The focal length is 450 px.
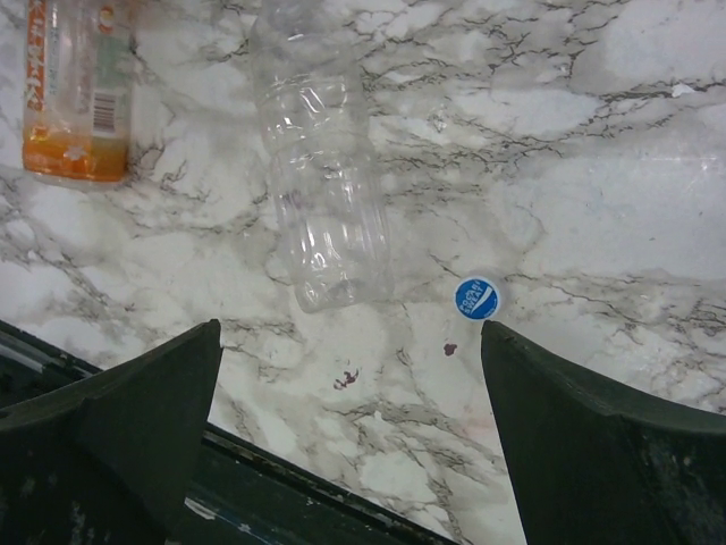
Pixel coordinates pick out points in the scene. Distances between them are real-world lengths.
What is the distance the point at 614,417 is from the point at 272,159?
28.4 cm

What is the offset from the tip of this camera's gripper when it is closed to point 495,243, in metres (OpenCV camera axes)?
(0.083, -0.039, 0.119)

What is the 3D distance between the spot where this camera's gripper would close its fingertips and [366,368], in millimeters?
175

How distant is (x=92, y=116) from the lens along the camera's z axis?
1.058 ft

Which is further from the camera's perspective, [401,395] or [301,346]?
[301,346]

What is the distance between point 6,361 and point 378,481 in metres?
0.434

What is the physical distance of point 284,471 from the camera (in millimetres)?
369

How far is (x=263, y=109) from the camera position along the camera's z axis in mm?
312

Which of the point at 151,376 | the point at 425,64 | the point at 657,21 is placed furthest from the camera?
the point at 425,64

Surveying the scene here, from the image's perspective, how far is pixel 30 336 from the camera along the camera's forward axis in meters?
0.473

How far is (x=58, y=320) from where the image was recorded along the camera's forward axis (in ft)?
1.472

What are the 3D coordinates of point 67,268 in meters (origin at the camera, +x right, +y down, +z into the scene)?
(-0.291, -0.007, 0.428)

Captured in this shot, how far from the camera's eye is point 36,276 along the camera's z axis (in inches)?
17.65

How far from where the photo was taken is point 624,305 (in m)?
0.247

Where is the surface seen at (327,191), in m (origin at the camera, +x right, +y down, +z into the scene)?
(-0.027, -0.058, 0.304)

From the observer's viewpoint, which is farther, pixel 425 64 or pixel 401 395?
pixel 401 395

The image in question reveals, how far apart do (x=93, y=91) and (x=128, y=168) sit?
6.9 centimetres

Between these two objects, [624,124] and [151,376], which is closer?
[151,376]

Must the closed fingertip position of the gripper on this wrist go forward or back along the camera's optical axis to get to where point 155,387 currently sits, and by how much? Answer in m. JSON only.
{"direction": "back", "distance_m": 0.045}

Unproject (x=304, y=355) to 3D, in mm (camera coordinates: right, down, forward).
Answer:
(-47, 61, 337)

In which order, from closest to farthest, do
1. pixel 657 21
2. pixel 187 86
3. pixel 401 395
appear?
pixel 657 21 < pixel 401 395 < pixel 187 86

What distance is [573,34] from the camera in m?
0.233

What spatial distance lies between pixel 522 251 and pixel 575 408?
0.637ft

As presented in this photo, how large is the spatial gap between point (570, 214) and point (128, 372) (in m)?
0.232

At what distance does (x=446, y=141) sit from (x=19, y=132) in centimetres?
41.0

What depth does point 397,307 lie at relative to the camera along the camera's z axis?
30.0cm

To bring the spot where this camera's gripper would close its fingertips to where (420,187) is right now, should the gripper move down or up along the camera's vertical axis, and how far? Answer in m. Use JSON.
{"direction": "up", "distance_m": 0.075}
